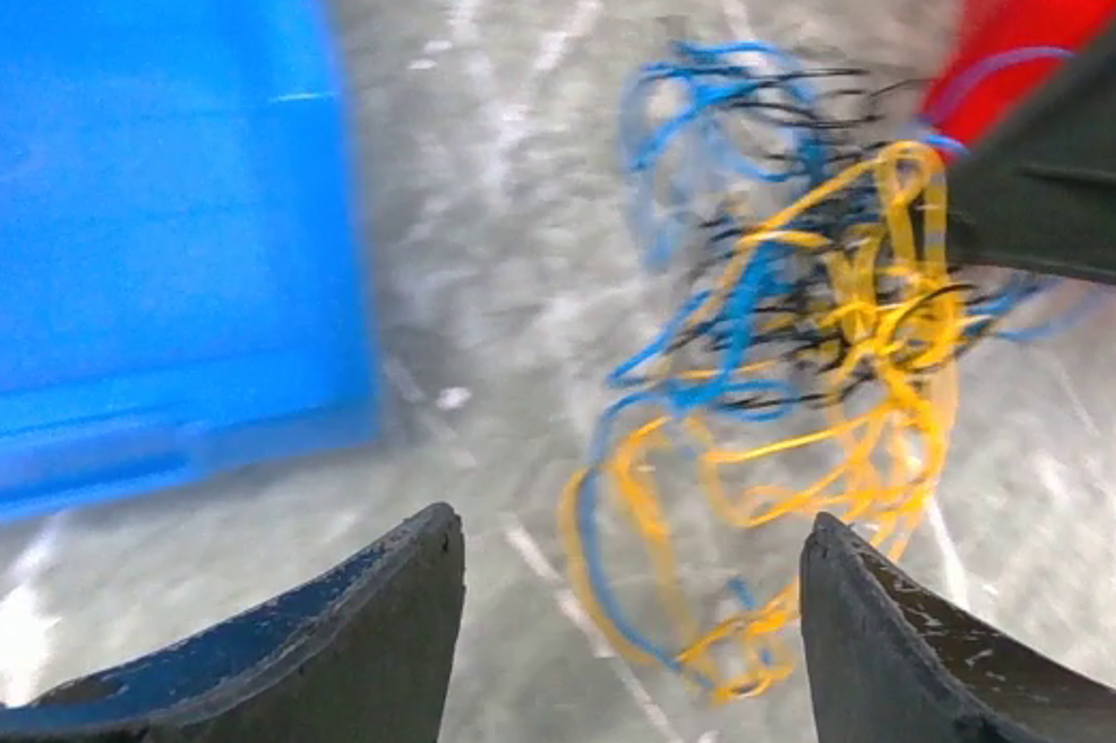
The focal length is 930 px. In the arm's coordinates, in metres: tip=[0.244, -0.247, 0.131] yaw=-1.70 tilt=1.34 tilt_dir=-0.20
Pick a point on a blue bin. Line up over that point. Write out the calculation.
Blue bin: pixel (69, 305)
Where the gripper would land: (529, 658)
Gap right in the image ≈ -0.132 m
Gap up in the image ≈ 0.083 m
Image right, in the arm's axes = (cos(yaw), sin(yaw)) = (cos(-1.70), sin(-1.70)) = (-0.129, -0.992)
Image up, in the arm's axes = (-sin(yaw), cos(yaw)) = (0.992, -0.129)
Move = gap right * image right + gap up * image up = -0.132 * (-0.129, -0.992) + 0.083 * (0.992, -0.129) = (0.099, 0.120) m
Goal = tip + move = (0.244, -0.247) + (0.099, 0.120) = (0.343, -0.127) m
Length of the move = sqrt(0.099^2 + 0.120^2) = 0.156 m
Lined up before the move (within 0.02 m)? 0.156 >= 0.02, so no
